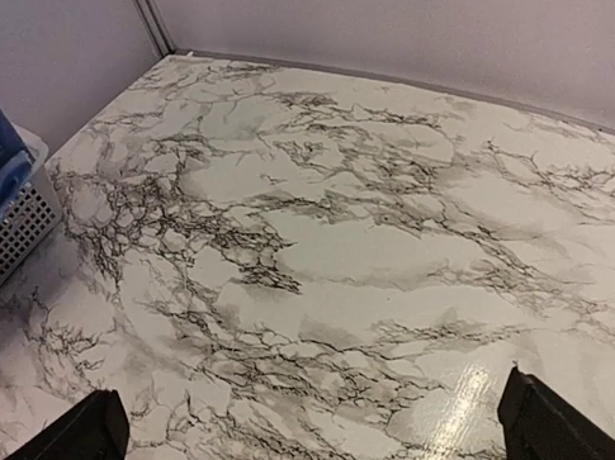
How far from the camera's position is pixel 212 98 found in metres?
0.637

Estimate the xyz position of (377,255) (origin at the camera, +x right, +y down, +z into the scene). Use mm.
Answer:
(63, 23, 394)

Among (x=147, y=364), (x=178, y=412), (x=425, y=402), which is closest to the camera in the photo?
(x=425, y=402)

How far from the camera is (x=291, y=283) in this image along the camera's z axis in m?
0.396

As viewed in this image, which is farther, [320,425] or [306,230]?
[306,230]

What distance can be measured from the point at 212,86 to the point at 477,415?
1.945 feet

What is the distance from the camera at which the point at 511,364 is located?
30.0cm

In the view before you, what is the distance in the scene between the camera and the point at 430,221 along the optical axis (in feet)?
1.323

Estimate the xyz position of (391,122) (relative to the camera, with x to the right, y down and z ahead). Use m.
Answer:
(0.100, -0.128, 0.504)

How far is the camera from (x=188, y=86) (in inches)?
26.82

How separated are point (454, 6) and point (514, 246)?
0.940ft

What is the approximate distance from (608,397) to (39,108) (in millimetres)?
891

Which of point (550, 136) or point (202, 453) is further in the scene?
point (550, 136)

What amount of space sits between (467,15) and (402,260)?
11.81 inches

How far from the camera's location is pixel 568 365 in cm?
28.5

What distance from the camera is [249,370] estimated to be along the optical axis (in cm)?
35.0

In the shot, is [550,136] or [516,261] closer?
[516,261]

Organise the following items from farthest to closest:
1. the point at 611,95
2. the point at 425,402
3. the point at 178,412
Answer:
1. the point at 611,95
2. the point at 178,412
3. the point at 425,402

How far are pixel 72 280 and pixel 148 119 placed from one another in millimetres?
300

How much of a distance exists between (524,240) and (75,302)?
468 mm

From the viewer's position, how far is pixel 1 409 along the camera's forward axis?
36.5 cm

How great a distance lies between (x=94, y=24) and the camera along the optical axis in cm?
69.9

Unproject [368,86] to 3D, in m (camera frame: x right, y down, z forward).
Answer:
(0.082, -0.191, 0.561)
